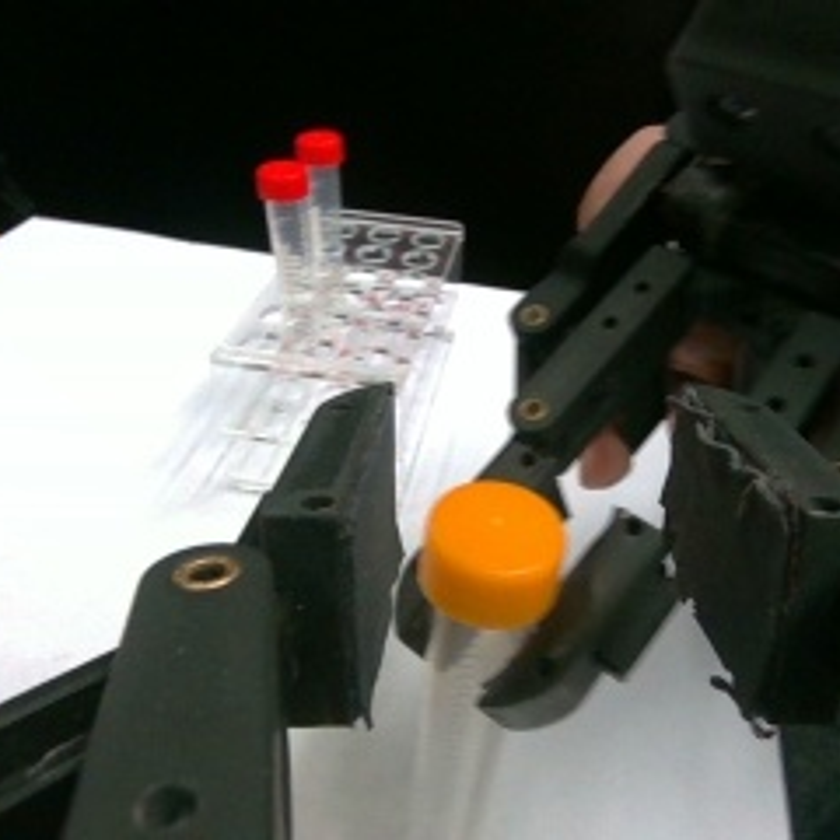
[request] How wide is the orange cap, for grasping purposes?
1. 36 millimeters 2. 20 millimeters 3. 65 millimeters
[reply] 2
[request] distance from camera to the orange cap?
1. 111 millimeters 2. 186 millimeters
[reply] 1
